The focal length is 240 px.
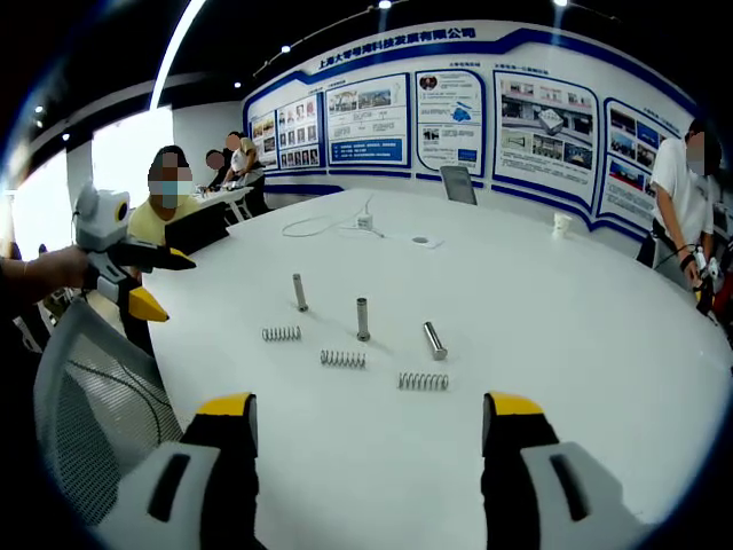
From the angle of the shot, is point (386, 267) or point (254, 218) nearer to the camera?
point (386, 267)

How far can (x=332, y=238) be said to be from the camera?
61.3cm

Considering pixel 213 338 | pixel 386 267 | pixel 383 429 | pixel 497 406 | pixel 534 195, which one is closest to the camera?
pixel 497 406

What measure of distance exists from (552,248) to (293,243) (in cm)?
75.7

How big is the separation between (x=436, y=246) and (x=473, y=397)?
0.40m

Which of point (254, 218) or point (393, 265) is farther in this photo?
point (254, 218)

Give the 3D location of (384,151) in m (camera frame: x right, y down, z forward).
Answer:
(0.145, -1.423, 2.323)

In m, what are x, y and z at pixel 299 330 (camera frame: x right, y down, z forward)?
(-0.094, 0.062, 0.305)

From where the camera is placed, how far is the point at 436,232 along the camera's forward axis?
650mm

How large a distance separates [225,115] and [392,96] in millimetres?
3542

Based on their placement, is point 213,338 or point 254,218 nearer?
point 213,338

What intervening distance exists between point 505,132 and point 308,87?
8.422 ft

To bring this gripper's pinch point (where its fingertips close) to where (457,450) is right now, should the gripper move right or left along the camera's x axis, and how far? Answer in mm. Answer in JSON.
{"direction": "right", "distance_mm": 73}

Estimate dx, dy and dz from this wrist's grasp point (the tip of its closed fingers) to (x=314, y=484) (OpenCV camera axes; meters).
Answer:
(-0.050, 0.103, 0.017)

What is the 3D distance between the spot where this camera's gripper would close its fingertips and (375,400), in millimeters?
110

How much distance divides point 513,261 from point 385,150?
2291 millimetres

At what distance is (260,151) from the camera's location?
140.89 inches

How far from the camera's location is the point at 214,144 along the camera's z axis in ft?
10.76

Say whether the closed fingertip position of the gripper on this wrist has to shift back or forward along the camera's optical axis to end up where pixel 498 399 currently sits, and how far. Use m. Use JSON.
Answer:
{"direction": "back", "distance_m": 0.035}

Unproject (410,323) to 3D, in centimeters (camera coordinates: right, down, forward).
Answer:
(5.4, 5.5, 32.3)

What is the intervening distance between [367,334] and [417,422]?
0.13 metres

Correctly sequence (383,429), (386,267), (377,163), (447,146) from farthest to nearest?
(377,163) → (447,146) → (386,267) → (383,429)

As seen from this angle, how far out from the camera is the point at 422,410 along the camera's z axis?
207 millimetres

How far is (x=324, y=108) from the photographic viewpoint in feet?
7.98

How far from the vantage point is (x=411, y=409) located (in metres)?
0.21

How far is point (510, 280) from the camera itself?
0.41 metres

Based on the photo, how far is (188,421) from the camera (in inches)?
6.80
